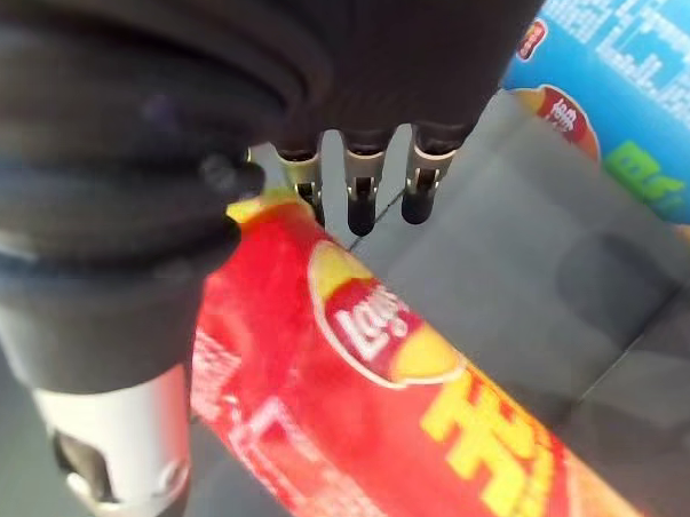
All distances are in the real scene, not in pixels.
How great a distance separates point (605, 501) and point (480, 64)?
0.111m

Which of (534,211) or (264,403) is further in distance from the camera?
(534,211)

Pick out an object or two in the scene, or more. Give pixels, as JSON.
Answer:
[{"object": "blue box", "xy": [626, 88]}]

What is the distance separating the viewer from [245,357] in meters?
0.093

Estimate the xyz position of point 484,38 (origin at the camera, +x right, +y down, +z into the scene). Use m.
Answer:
(0.024, -0.038, 0.065)

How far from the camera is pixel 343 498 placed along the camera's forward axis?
0.286 ft

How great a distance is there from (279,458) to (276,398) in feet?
0.055

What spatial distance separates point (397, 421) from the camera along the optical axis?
0.292 ft

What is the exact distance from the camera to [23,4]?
36mm

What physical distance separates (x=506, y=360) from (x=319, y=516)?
0.246 meters

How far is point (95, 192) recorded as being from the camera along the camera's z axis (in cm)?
4.5

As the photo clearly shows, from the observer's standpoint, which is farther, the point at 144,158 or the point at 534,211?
the point at 534,211

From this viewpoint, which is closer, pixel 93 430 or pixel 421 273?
pixel 93 430

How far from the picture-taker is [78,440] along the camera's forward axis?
0.058 meters

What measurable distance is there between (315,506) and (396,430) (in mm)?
29

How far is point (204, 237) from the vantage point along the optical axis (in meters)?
0.060

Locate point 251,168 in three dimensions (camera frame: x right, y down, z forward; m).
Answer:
(-0.017, -0.016, 0.065)

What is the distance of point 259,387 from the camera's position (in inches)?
3.58
